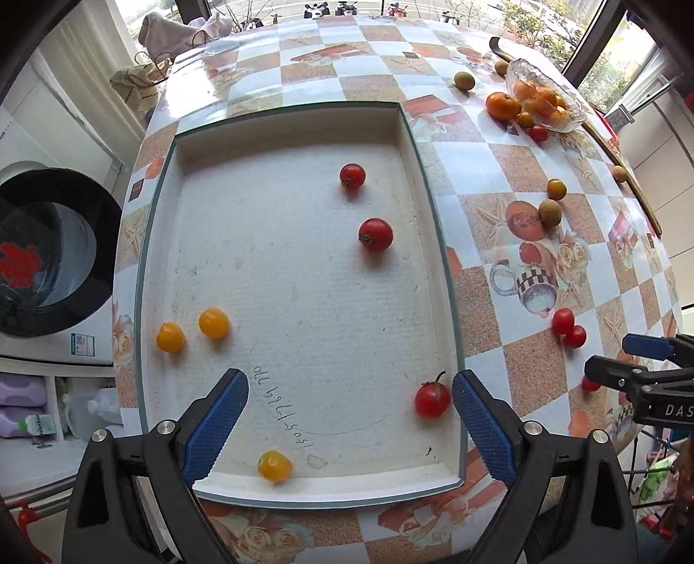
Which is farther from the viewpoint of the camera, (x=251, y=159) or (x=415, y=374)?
(x=251, y=159)

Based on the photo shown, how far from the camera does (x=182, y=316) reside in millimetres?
173

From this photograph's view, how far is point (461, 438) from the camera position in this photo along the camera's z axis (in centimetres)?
13.2

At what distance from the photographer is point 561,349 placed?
173 mm

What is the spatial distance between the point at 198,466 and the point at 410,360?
13.9cm

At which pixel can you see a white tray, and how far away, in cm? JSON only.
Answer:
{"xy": [303, 289], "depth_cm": 17.7}

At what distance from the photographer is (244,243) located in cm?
18.4

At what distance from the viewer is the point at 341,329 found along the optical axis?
0.563 ft

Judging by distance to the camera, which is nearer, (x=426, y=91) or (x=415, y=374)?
(x=415, y=374)

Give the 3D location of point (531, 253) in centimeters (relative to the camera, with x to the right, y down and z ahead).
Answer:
(15.7, -3.7, 19.1)

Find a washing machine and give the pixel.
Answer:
[48, 247]

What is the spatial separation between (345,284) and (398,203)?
0.251 ft

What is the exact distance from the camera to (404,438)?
158mm

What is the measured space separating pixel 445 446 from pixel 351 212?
181 mm

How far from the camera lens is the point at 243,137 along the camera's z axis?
0.20 m

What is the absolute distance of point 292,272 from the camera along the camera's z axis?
0.589ft

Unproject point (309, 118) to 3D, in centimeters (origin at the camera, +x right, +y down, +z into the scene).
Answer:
(-3.5, -15.2, 19.1)

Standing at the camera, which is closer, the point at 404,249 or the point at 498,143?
the point at 404,249

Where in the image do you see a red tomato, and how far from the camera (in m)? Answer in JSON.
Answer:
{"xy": [432, 400], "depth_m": 0.147}

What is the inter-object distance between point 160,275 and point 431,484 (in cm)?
24.2
